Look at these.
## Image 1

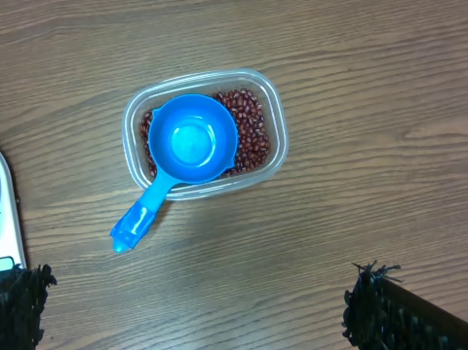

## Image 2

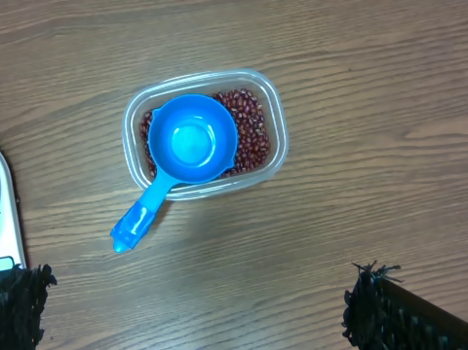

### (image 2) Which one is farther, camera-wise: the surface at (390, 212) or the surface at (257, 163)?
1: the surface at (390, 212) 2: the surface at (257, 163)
1: the surface at (390, 212)

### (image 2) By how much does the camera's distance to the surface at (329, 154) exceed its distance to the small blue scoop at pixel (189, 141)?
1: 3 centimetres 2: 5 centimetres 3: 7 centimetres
3: 7 centimetres

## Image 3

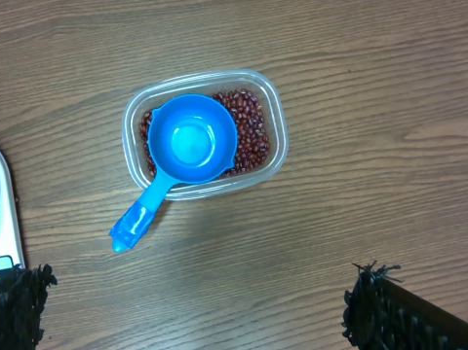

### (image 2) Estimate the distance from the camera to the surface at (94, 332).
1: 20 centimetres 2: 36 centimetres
2: 36 centimetres

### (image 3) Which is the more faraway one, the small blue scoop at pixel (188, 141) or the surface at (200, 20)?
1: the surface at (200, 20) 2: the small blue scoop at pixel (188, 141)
1: the surface at (200, 20)

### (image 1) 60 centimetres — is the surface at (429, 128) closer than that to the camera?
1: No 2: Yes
2: Yes

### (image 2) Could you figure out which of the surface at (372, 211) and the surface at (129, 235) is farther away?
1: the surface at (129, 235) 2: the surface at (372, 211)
2: the surface at (372, 211)

